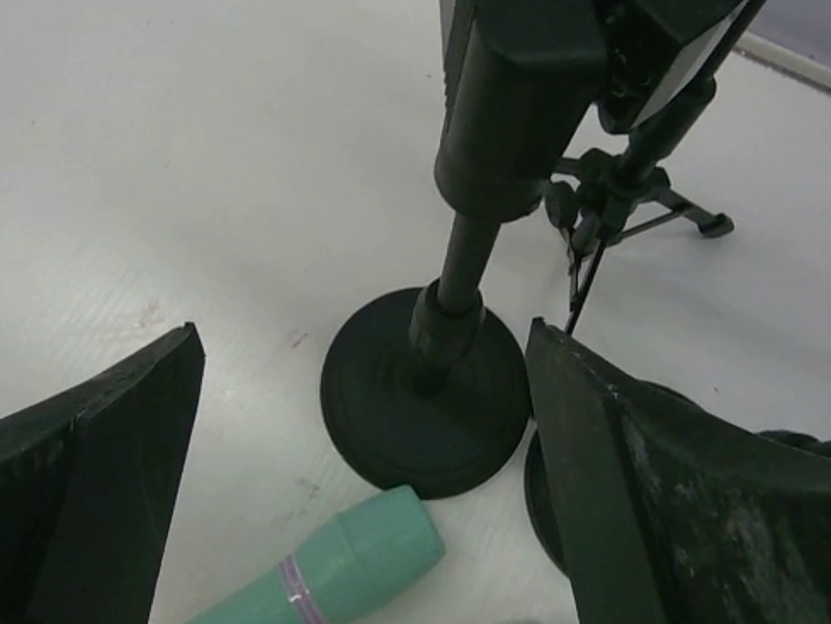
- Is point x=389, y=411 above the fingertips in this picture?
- No.
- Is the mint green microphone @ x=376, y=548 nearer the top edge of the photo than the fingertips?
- No.
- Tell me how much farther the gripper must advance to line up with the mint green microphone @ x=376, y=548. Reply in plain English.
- The fingertips would draw even with the mint green microphone @ x=376, y=548 after a forward move of 0.8 cm.
